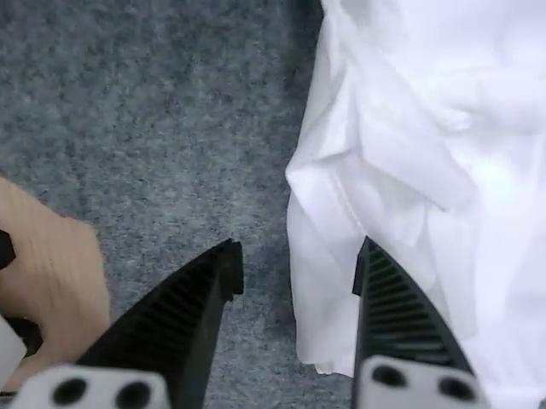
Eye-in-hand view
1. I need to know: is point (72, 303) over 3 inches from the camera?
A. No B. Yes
B
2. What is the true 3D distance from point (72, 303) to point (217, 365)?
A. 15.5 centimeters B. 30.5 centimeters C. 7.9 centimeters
C
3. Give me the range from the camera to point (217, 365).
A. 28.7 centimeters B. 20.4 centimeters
B
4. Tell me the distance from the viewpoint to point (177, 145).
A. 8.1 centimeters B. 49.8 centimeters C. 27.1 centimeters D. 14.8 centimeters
D
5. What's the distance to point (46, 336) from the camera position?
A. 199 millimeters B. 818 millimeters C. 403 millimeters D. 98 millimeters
A
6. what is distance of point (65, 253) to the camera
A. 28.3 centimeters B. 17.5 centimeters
B
